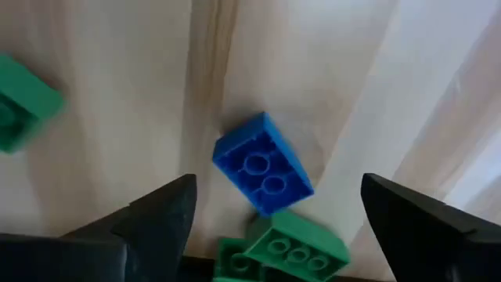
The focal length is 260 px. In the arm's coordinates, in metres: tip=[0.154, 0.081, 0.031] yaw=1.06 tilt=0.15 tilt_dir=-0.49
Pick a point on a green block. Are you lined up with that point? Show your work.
Green block: pixel (293, 249)
Going straight down, the gripper lands at: (275, 154)
Gap right in the picture ~ 0.016 m
Gap up in the picture ~ -0.078 m
Picture right, in the arm's axes = (cos(yaw), sin(yaw)) = (cos(1.06), sin(1.06)) = (0.489, 0.872)
Picture up, in the arm's axes = (-sin(yaw), cos(yaw)) = (-0.872, 0.489)
Move = gap right * picture right + gap up * picture up = 0.016 * (0.489, 0.872) + (-0.078) * (-0.872, 0.489) = (0.076, -0.024) m
Goal = tip + move = (0.154, 0.081) + (0.076, -0.024) = (0.230, 0.057) m
Distance to move = sqrt(0.076**2 + (-0.024)**2) = 0.080 m
Lined up (within 0.02 m)? 0.080 >= 0.02, so no
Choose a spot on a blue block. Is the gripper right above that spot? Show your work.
Blue block: pixel (262, 163)
Going straight down, the gripper lands at: (275, 154)
Gap right in the picture ~ -0.006 m
Gap up in the picture ~ -0.006 m
Picture right, in the arm's axes = (cos(yaw), sin(yaw)) = (cos(1.06), sin(1.06)) = (0.489, 0.872)
Picture up, in the arm's axes = (-sin(yaw), cos(yaw)) = (-0.872, 0.489)
Move = gap right * picture right + gap up * picture up = -0.006 * (0.489, 0.872) + (-0.006) * (-0.872, 0.489) = (0.002, -0.008) m
Goal = tip + move = (0.154, 0.081) + (0.002, -0.008) = (0.156, 0.073) m
Distance to move = sqrt(0.002**2 + (-0.008)**2) = 0.008 m
Lined up (within 0.02 m)? 0.008 < 0.02, so yes
